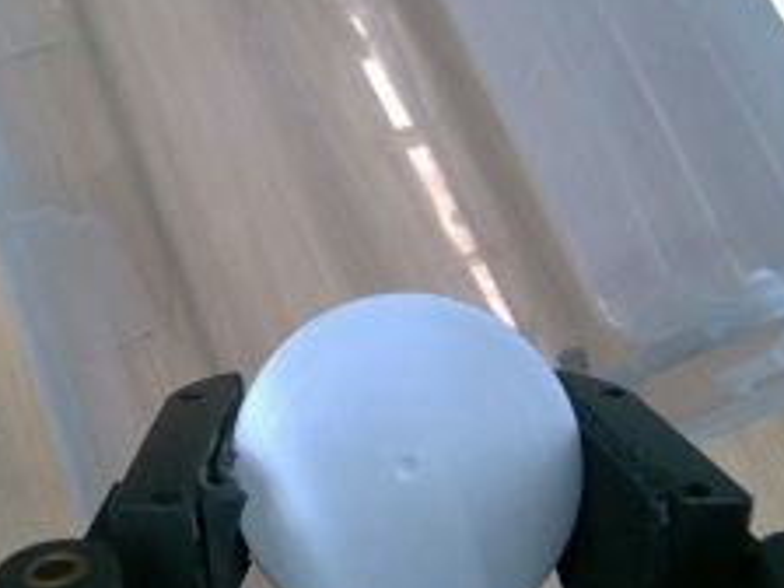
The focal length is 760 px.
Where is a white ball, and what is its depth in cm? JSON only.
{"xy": [407, 432], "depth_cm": 8.7}
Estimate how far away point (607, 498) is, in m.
0.082
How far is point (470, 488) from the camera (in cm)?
8.6
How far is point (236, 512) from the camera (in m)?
0.082
